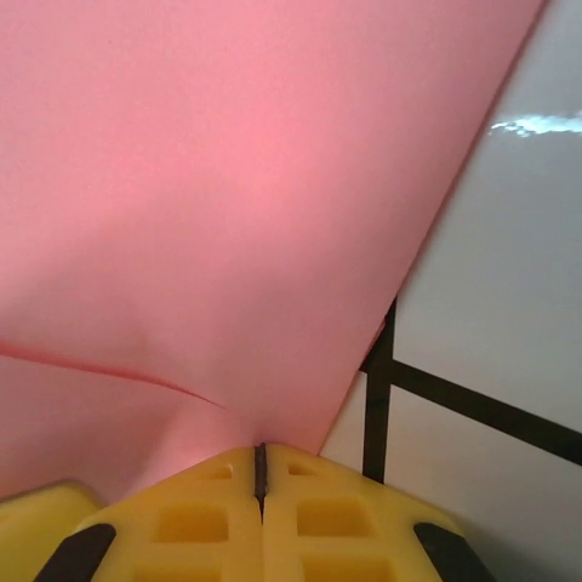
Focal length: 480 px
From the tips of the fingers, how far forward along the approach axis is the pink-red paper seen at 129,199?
Still 8 mm.
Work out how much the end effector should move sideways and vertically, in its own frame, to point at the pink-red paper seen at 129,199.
The gripper should go 22 mm left and 52 mm up.
